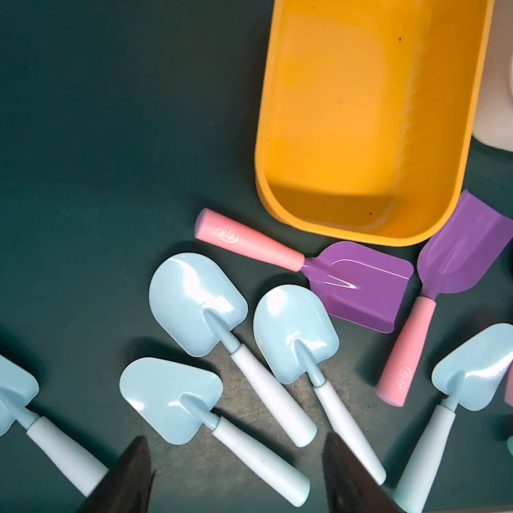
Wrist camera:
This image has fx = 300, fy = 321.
Say how far the tool tip is from the blue shovels at [196, 300]. Use centimeters. Number only. Answer: 17.7
Does the end effector have to travel left to line up with the yellow box at [367, 237]? Reply YES or NO. Answer: NO
how much further forward from the gripper tips to the yellow box at [367, 237]
Use centimeters. Number only. Answer: 14.7
